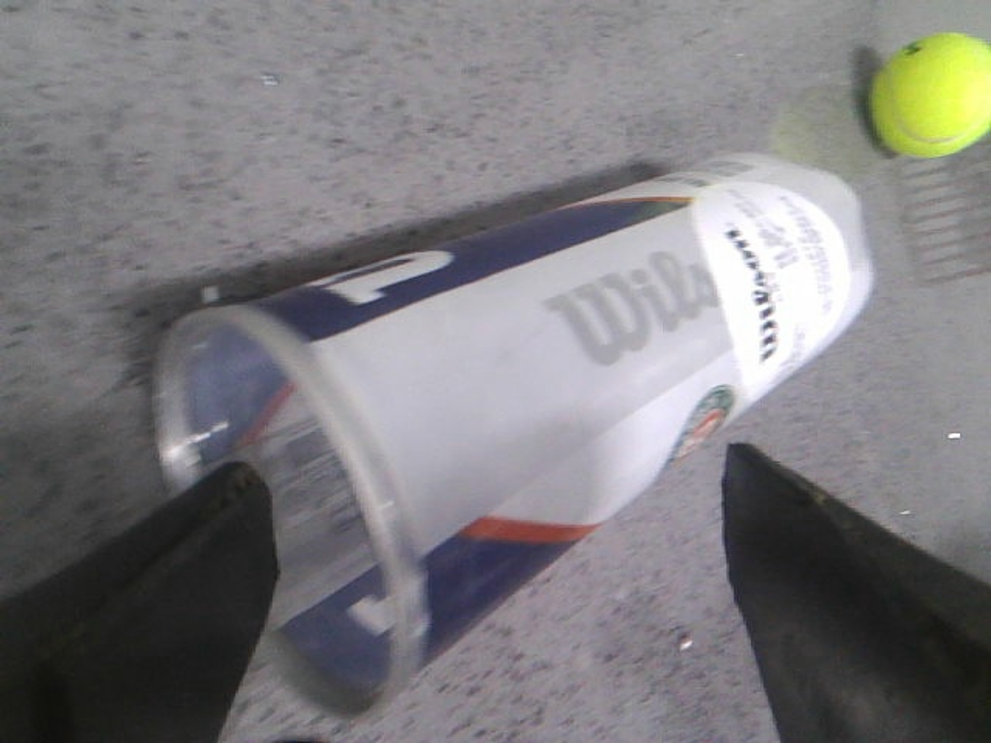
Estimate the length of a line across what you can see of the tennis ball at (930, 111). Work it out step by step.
Physical size ~ 6.2 cm
Opposite edges: (930, 36), (930, 157)
Size in pixels = 157 - 36 = 121 px
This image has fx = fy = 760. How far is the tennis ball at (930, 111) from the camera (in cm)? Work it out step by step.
Depth = focal length * physical size / size in pixels = 760 * 6.2 / 121 = 38.9 cm
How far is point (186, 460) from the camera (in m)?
0.155
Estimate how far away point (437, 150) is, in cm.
21.5
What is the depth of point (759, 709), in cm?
27.6
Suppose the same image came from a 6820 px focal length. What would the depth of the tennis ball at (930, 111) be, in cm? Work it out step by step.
Depth = focal length * physical size / size in pixels = 6820 * 6.2 / 121 = 349.5 cm
